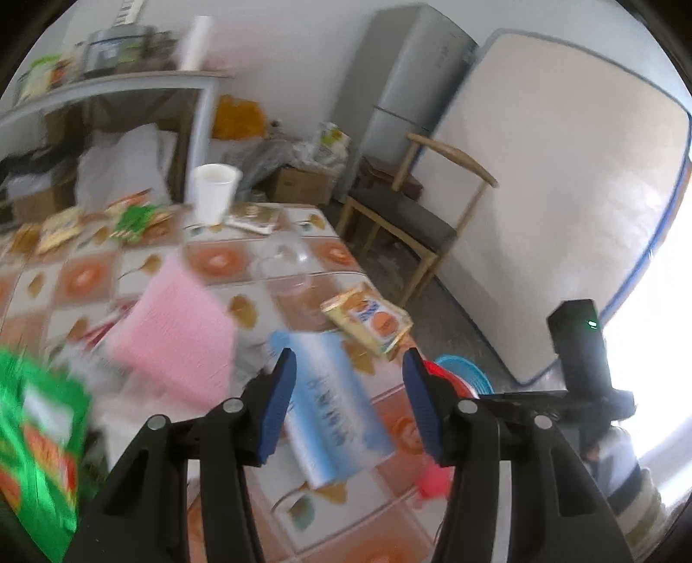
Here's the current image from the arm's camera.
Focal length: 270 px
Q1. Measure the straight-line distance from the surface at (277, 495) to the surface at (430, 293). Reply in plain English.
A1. Approximately 1.23 meters.

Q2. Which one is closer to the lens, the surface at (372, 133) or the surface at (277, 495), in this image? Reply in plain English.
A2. That's the surface at (277, 495).

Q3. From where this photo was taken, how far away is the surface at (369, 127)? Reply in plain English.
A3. It's roughly 1.41 meters from the lens.

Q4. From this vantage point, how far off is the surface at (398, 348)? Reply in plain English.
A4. Roughly 0.32 meters from the viewpoint.

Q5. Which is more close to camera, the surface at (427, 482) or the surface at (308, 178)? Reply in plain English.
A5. The closer one is the surface at (427, 482).

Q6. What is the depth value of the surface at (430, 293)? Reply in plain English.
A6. 1.28 meters.

